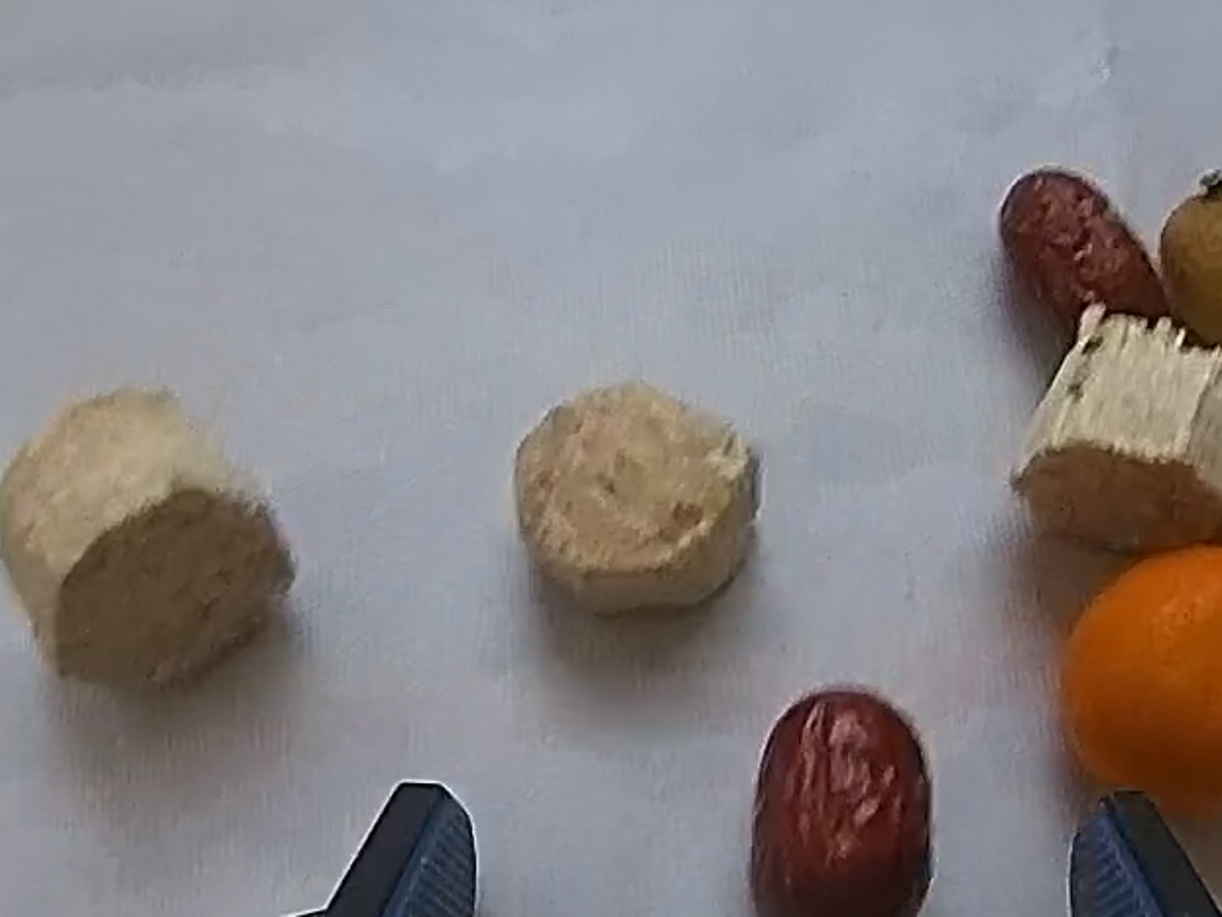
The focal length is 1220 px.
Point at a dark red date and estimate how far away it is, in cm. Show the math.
Pixel: (841, 809)
Edge pixels: (752, 817), (931, 817)
Span in the image = 931 − 752 = 179 px
True span ≈ 1.8 cm
Depth = focal length × true span ÷ span in the image = 1220 × 1.8 ÷ 179 = 12.3 cm
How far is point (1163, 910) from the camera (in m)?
0.10
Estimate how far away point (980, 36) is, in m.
0.19
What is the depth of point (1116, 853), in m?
0.11
